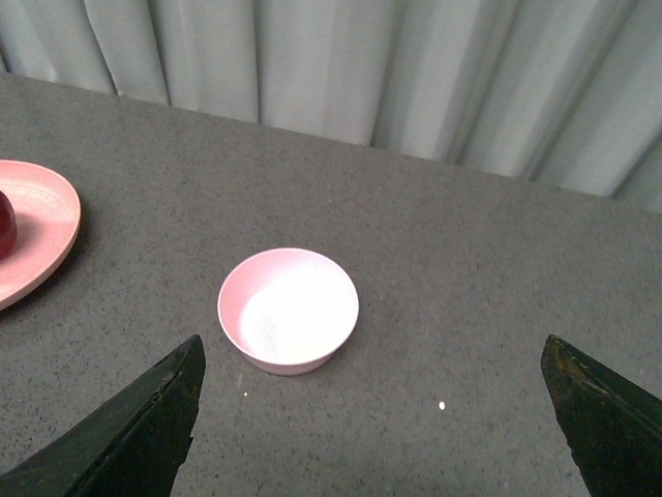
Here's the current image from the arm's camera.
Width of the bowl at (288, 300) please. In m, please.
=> About 0.12 metres.
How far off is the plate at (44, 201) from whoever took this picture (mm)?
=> About 459 millimetres.
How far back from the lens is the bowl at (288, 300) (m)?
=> About 0.41 metres.
